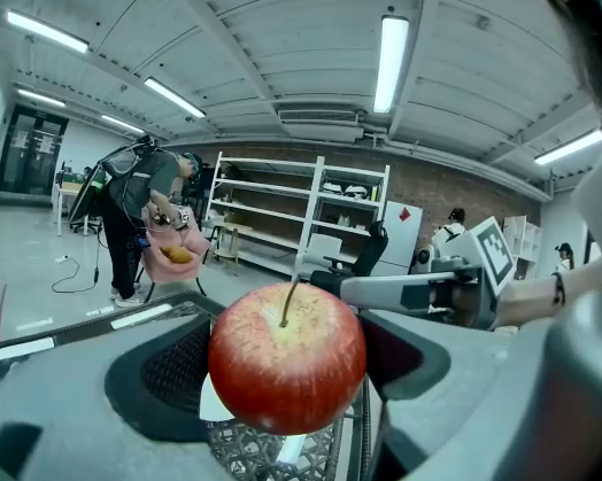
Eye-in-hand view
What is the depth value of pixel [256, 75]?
70.1 inches.
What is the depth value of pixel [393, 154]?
113.1 inches.
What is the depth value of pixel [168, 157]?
38.4 inches.
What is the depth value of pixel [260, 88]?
77.7 inches.
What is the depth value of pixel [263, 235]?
117.7 inches.
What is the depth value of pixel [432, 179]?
106.9 inches.
